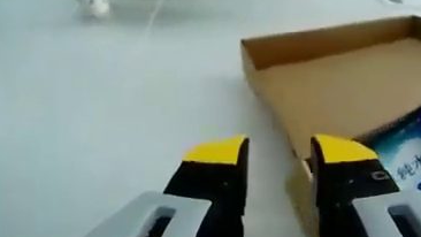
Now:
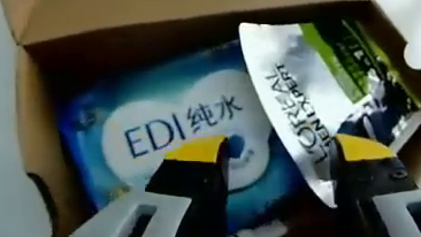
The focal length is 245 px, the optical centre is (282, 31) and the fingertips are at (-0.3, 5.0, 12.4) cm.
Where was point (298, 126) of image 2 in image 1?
out of view
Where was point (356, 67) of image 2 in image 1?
out of view
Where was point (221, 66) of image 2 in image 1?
[412, 137]
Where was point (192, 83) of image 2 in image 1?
[397, 151]
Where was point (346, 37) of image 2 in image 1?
out of view
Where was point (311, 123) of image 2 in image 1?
out of view
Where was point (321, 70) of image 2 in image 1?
out of view
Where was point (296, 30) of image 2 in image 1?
out of view
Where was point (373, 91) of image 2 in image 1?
out of view
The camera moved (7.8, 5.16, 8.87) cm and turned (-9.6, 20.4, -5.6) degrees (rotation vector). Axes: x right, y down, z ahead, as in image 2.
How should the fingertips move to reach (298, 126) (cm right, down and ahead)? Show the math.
In image 1: out of view, so can't triangulate
Depth ~ 12.9 cm
Right of the camera ~ 0.9 cm
Down from the camera ~ 5.3 cm
From the fingertips = (right, down, depth) - fingertips = (0.9, 5.3, 12.9) - (-0.3, 5.0, 12.4) = (1.2, 0.3, 0.5) cm
Would closing now pinch that exact spot? yes
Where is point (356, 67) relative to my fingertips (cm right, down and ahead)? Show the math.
In image 1: out of view, so can't triangulate
Depth ~ 18.9 cm
Right of the camera ~ 5.9 cm
Down from the camera ~ 2.9 cm
From the fingertips = (right, down, depth) - fingertips = (5.9, 2.9, 18.9) - (-0.3, 5.0, 12.4) = (6.2, -2.1, 6.5) cm
Would closing now pinch that exact spot? no
